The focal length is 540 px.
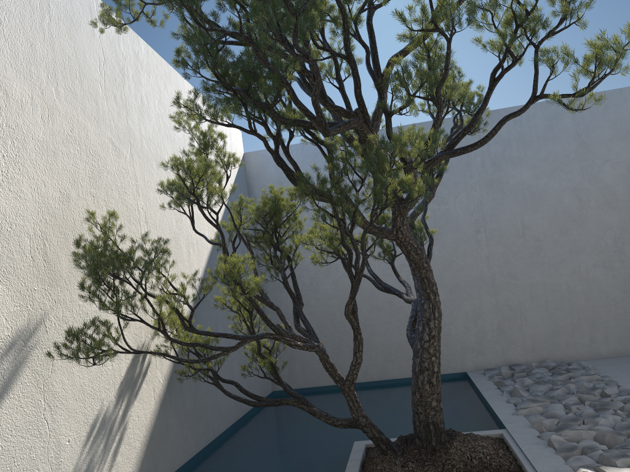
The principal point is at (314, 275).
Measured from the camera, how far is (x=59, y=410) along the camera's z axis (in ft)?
8.13

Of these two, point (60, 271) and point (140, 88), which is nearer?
point (60, 271)

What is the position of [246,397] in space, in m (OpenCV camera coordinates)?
(-0.65, 1.17, 5.19)

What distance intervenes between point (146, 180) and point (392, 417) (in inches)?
104

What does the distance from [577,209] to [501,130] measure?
1.15 m

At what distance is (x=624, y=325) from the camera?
18.4 feet

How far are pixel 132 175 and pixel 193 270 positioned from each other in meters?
1.03

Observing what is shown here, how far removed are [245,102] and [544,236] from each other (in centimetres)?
426

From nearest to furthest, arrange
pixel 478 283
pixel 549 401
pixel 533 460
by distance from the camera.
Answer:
1. pixel 533 460
2. pixel 549 401
3. pixel 478 283

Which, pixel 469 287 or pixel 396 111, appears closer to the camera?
pixel 396 111

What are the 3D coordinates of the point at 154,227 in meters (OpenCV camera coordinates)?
(-1.09, -0.33, 3.70)

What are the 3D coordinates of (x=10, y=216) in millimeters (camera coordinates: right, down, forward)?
(-1302, -255, 2329)

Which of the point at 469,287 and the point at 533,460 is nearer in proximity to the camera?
the point at 533,460

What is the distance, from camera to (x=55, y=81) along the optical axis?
2.78 metres

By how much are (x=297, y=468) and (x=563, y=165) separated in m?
4.27

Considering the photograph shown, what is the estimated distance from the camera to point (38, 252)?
2.48 meters

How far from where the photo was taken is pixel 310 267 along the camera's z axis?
6132 millimetres

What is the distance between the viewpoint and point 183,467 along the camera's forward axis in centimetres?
366

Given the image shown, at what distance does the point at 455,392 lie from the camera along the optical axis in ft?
16.7

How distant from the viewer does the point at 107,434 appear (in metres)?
2.83

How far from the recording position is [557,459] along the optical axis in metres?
2.87

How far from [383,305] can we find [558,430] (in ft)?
9.33

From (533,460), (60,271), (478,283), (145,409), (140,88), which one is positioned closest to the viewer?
(60,271)
